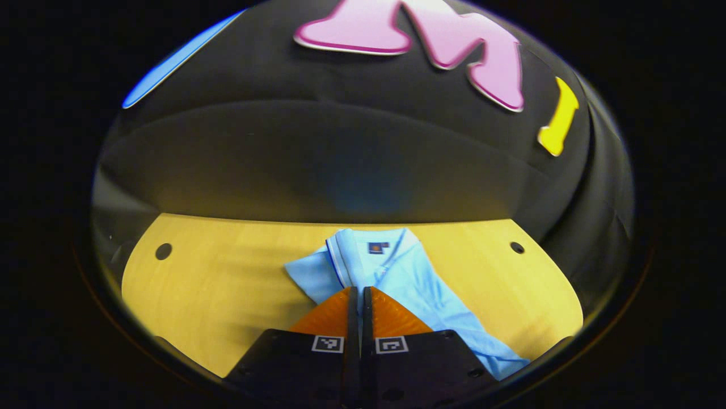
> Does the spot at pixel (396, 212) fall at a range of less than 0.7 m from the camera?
Yes
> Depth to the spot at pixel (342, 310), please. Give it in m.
0.10 m, roughly.
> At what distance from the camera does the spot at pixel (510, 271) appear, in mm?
Depth: 256 mm.
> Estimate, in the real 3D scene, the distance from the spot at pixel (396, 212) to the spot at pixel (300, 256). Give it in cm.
Straight line: 19 cm.
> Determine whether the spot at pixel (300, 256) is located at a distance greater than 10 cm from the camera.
Yes
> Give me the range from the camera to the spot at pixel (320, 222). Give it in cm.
Depth: 33 cm.
